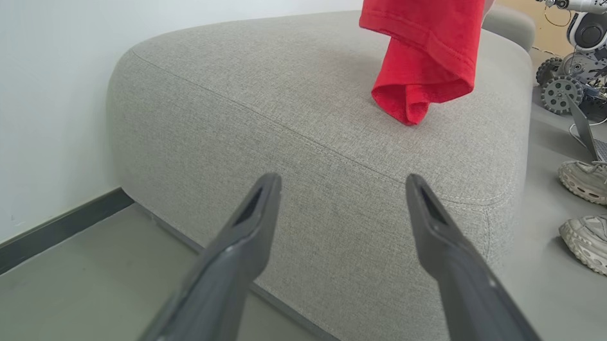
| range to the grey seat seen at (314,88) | 34.9 centimetres |
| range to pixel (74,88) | 46.5 centimetres |
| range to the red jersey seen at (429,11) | 25.2 centimetres |
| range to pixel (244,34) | 44.4 centimetres |
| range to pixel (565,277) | 58.9 centimetres |
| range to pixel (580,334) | 49.6 centimetres |
